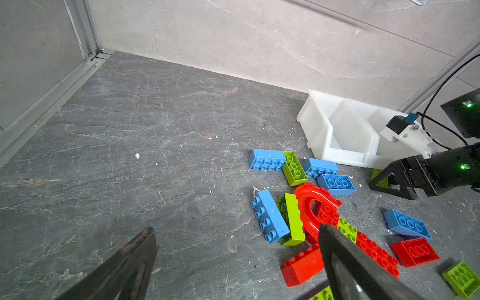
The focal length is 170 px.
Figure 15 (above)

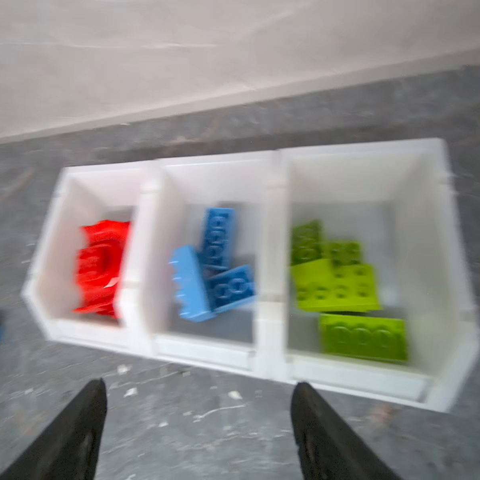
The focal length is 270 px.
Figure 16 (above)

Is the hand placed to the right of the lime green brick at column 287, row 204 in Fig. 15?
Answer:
No.
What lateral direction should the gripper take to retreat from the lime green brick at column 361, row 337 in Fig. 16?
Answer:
Left.
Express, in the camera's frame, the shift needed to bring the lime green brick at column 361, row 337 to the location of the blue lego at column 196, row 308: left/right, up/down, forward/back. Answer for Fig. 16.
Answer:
Left by 140 mm, up by 21 mm and forward by 5 mm.
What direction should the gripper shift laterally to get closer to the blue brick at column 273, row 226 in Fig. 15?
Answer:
Right.
